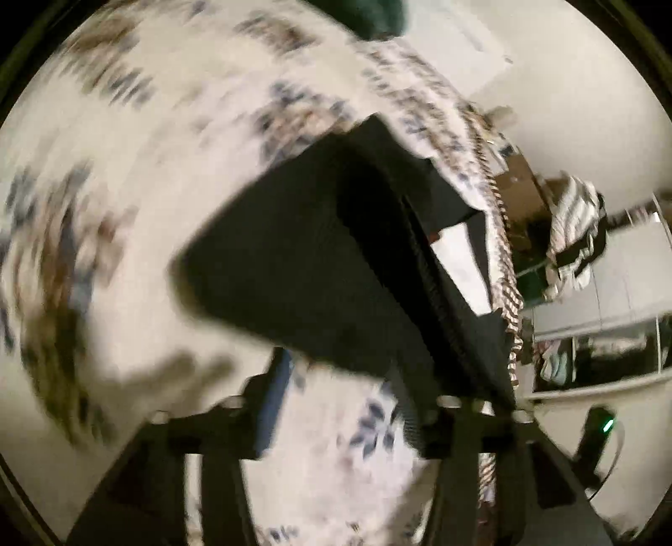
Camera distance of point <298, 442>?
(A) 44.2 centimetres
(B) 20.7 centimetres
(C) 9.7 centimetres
B
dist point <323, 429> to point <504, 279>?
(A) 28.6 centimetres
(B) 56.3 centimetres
B
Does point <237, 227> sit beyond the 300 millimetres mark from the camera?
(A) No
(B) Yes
A
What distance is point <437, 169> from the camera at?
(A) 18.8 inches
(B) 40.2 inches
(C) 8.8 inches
A
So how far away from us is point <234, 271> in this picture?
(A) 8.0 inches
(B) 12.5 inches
A
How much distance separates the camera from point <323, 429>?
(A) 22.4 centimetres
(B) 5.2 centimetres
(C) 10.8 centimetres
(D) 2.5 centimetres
A
